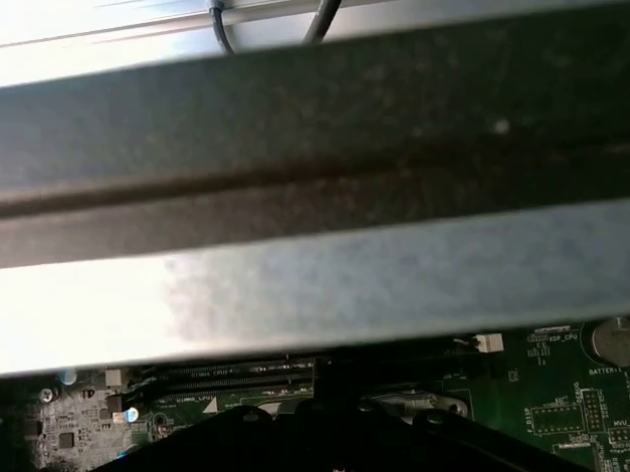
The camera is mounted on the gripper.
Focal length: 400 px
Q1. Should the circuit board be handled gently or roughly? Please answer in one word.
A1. Gently

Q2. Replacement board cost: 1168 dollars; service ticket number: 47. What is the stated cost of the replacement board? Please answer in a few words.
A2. 1168 dollars

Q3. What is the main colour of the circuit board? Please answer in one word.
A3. Green

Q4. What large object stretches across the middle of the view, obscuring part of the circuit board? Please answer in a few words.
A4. A grey metal bar

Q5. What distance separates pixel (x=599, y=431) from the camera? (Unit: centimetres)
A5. 16.1 cm

